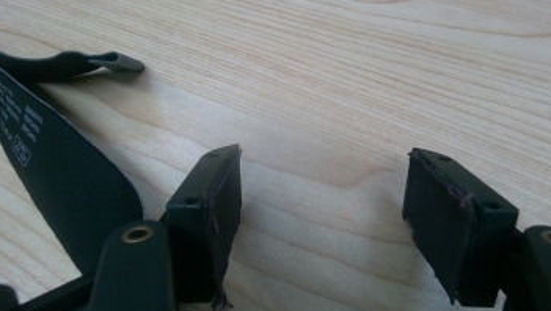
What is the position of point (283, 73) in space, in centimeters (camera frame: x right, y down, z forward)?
(0.3, -3.4, 14.0)

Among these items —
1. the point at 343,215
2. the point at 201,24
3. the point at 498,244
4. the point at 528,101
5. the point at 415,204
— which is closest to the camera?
the point at 498,244

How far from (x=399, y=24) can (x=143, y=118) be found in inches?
4.63

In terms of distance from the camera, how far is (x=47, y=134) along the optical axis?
0.353ft

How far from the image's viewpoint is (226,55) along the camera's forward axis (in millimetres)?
145

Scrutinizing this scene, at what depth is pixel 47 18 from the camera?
160mm

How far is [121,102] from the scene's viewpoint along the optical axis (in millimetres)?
134

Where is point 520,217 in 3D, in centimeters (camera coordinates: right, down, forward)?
(8.0, 2.0, 10.7)

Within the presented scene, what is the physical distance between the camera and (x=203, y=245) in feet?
0.22

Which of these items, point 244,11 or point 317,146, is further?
point 244,11

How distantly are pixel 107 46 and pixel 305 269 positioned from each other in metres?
0.12

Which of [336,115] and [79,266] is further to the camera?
[336,115]

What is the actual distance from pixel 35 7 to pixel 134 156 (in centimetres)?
10.4

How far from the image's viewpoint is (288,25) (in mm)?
154

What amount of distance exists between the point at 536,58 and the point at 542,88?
1.7 cm

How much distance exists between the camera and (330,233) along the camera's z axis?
0.347 ft

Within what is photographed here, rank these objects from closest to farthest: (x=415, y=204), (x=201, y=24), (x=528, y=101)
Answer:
(x=415, y=204)
(x=528, y=101)
(x=201, y=24)

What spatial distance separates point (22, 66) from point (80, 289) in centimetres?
10.5

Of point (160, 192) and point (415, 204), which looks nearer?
point (415, 204)

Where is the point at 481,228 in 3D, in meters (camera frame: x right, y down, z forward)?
(0.039, 0.014, 0.063)

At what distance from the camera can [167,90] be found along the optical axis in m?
0.14

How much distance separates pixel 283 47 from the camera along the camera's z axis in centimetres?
14.7

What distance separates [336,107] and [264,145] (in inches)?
1.26
